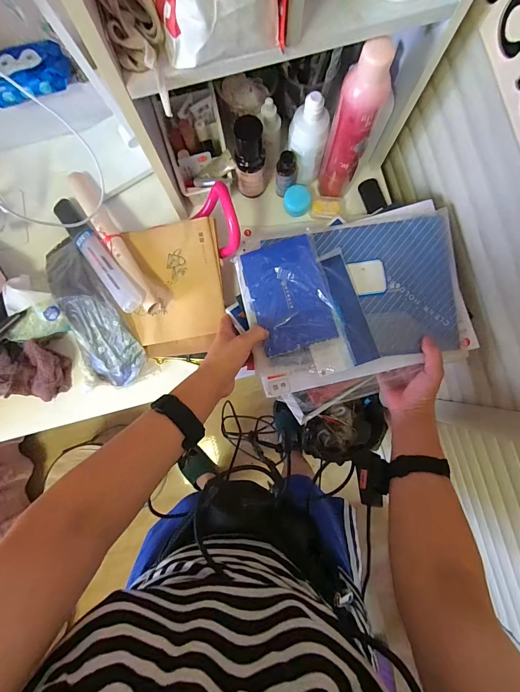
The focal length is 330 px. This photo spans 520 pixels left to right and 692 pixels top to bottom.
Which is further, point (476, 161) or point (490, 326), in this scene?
point (490, 326)

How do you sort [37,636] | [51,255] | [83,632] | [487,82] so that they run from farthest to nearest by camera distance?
[51,255], [487,82], [83,632], [37,636]

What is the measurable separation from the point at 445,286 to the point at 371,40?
32.3 cm

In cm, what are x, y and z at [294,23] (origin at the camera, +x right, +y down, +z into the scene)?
(3.2, -30.5, 31.4)

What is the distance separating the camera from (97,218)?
543 millimetres

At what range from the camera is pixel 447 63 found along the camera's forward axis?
1.484 ft

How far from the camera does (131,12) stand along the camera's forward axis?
1.034ft

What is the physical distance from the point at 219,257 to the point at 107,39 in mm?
287

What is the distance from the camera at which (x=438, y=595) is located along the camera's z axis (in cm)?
30.4

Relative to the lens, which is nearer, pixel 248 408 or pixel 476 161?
pixel 476 161

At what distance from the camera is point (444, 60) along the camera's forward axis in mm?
454

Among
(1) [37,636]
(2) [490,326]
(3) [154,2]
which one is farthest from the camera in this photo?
(2) [490,326]

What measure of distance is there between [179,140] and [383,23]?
0.322 meters

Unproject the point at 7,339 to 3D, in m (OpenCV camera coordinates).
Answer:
(-0.420, -0.010, 0.552)

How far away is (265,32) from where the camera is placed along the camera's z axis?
31.6 cm

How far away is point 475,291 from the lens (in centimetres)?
51.4

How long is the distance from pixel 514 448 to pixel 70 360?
78.8cm

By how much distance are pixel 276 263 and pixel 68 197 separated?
0.416 metres

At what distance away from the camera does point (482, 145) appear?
0.433m

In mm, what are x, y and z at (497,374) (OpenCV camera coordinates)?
(365, 44, 511)

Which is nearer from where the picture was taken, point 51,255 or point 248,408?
point 51,255

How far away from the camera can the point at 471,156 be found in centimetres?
45.8

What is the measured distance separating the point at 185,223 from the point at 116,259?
12.4 centimetres
